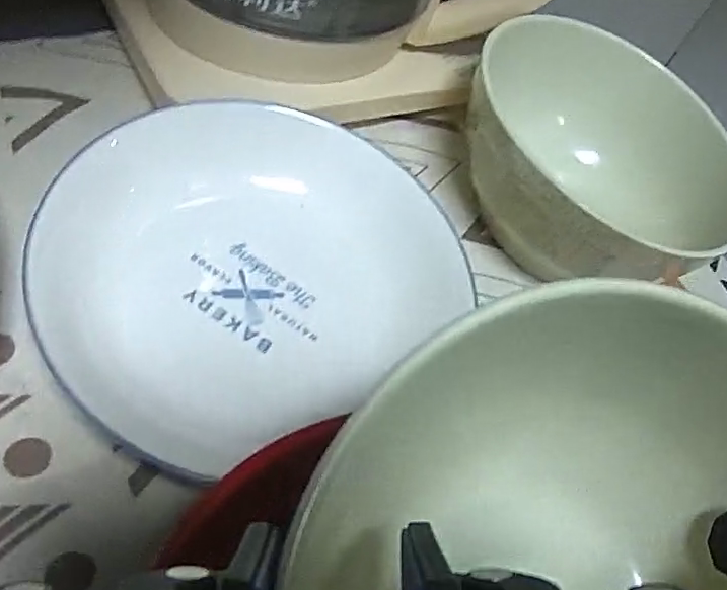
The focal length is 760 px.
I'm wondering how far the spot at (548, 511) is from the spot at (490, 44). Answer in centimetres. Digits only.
23.0
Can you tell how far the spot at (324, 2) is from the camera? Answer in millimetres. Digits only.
313
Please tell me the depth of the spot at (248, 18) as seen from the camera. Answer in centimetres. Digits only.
31.8
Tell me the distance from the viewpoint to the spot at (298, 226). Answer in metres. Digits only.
0.331
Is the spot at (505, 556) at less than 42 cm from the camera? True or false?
true
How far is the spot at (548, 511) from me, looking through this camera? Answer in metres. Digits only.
0.189
